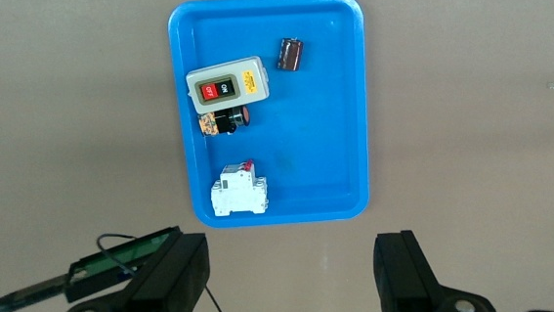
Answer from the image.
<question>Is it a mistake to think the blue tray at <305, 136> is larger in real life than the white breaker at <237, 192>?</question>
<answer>no</answer>
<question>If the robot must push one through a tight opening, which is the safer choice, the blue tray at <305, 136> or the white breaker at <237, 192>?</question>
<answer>the white breaker</answer>
